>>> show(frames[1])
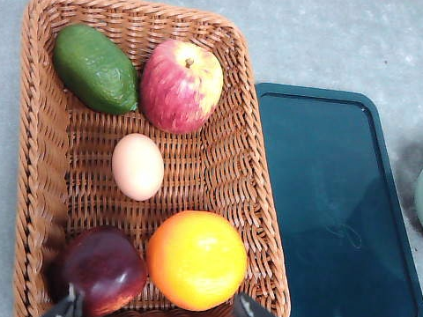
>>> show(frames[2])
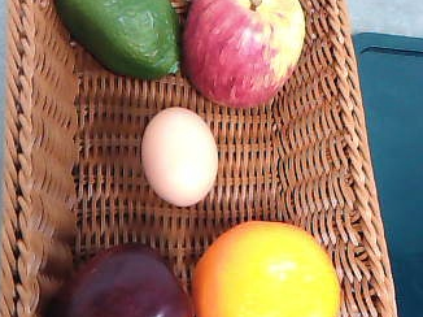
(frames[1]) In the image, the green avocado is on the left.
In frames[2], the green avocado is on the left.
